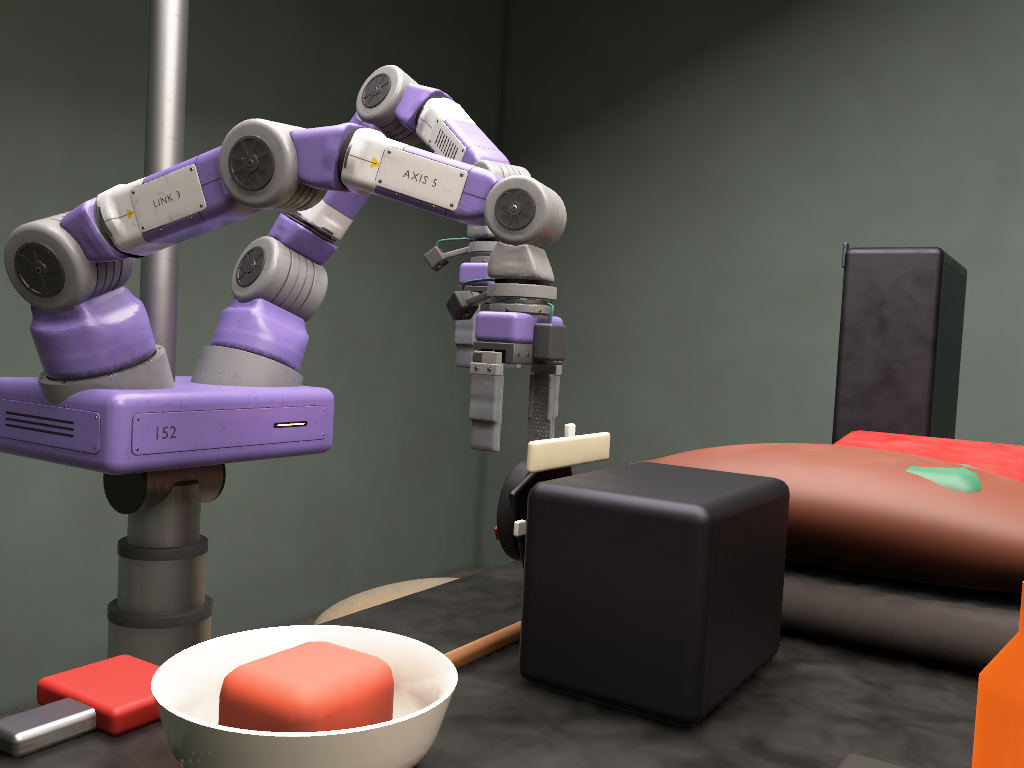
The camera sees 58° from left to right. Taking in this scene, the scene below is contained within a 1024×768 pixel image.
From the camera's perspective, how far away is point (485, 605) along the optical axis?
1.045 meters

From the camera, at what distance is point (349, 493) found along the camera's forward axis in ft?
11.772

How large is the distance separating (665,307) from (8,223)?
2434 millimetres

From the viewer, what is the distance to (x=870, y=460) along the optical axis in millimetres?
1002

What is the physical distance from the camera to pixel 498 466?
14.125 feet

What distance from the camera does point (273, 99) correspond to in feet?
10.252

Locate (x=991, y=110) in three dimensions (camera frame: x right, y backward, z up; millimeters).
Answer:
(1663, -3197, 949)

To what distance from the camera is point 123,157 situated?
2666 mm

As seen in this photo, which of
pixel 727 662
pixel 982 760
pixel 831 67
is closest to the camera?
pixel 982 760

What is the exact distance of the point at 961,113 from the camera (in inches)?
127.86

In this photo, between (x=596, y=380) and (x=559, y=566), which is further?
(x=596, y=380)

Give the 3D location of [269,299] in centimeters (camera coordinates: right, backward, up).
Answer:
(-36.5, -138.7, 12.7)

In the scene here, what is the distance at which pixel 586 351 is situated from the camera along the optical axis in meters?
4.052

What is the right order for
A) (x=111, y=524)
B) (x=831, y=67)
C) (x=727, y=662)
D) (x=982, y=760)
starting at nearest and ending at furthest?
(x=982, y=760), (x=727, y=662), (x=111, y=524), (x=831, y=67)

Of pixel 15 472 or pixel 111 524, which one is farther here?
pixel 111 524

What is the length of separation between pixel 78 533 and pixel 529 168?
2.484 m

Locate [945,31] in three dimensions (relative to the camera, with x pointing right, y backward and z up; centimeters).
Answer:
(153.9, -327.2, 125.1)

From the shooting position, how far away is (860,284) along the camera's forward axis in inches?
70.65

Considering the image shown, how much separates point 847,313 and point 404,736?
1.485 m

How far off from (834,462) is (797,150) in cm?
283.4

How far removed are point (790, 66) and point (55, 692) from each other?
138.52 inches

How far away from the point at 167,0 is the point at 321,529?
8.044ft

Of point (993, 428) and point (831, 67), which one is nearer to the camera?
point (993, 428)
